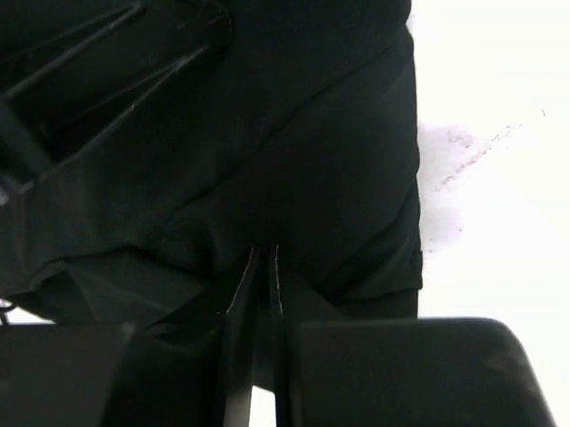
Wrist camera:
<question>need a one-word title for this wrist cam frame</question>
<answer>Fabric</answer>
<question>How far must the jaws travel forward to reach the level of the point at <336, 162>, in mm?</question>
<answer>around 29 mm</answer>
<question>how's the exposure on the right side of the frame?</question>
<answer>The right side is very bright and looks overexposed.</answer>
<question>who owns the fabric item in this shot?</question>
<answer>Can't tell from the photo.</answer>
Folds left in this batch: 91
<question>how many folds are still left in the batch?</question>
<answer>There are 91 folds left in the batch.</answer>
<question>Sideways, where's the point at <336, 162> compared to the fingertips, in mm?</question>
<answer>right by 28 mm</answer>
